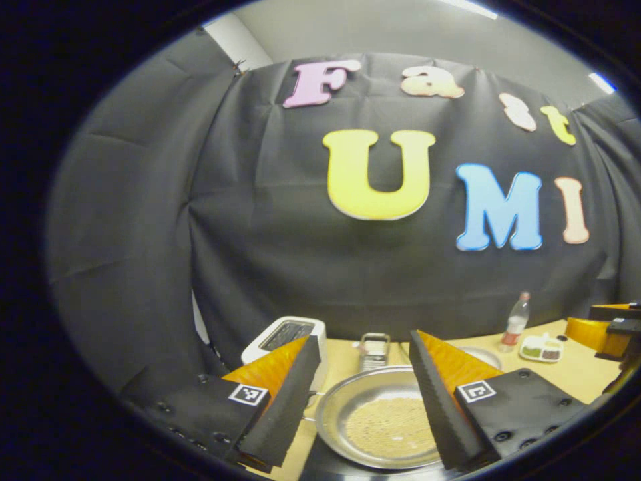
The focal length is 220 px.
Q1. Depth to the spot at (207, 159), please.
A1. 0.691 metres

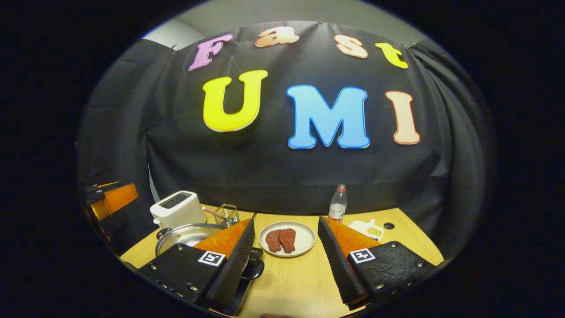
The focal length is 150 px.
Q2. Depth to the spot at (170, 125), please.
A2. 0.552 metres

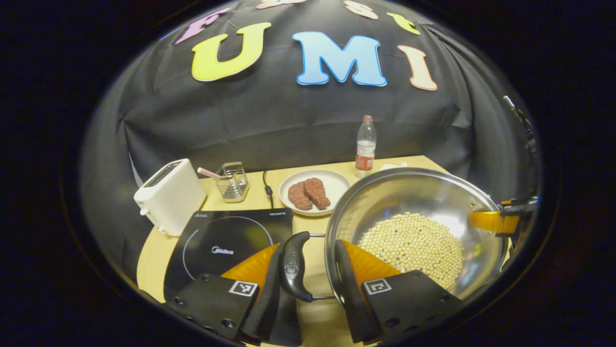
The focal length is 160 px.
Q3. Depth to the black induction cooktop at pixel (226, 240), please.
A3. 0.259 metres

